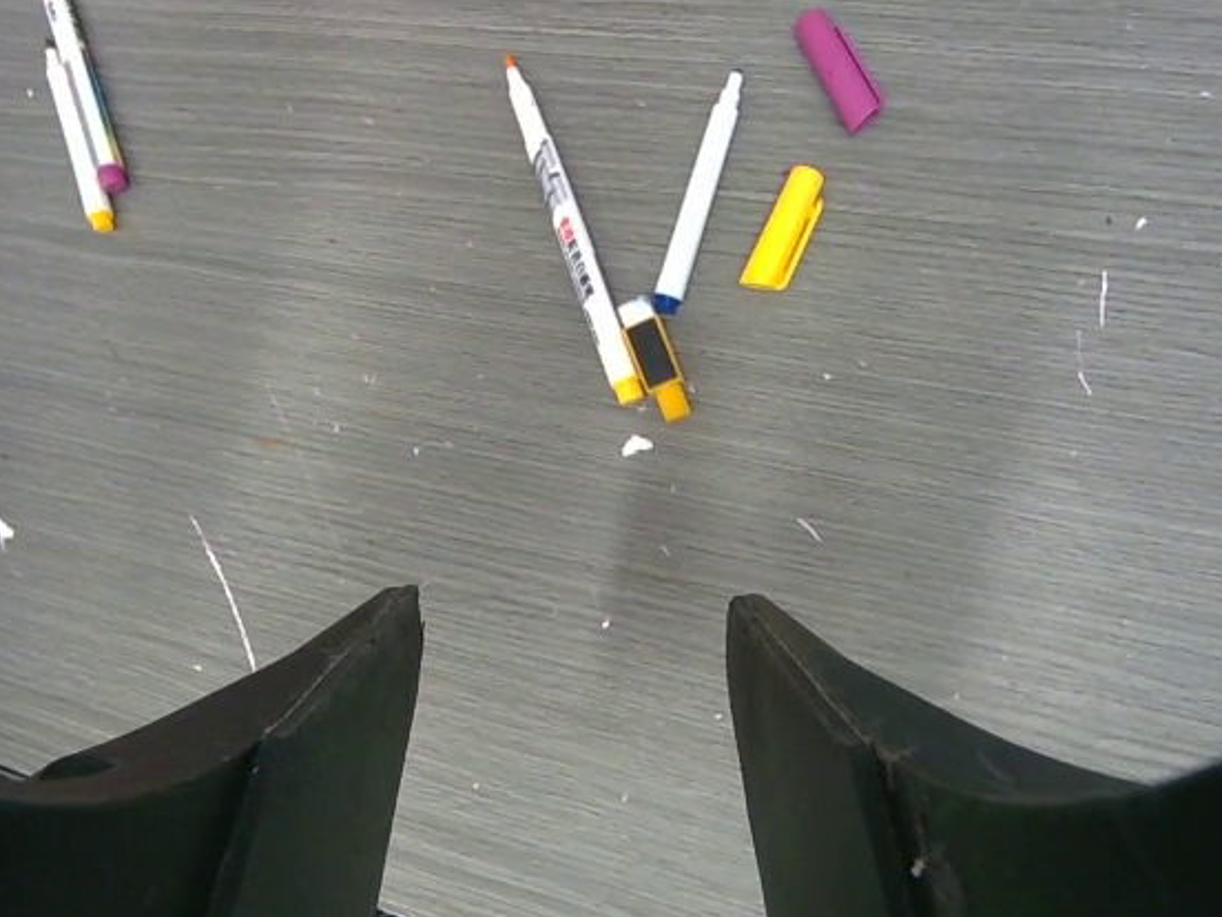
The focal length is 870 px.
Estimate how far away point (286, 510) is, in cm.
33.8
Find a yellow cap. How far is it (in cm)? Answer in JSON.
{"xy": [784, 235], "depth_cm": 28.2}
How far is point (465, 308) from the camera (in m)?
0.32
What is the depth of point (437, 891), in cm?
32.1
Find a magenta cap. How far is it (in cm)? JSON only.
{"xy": [829, 52], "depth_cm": 27.9}
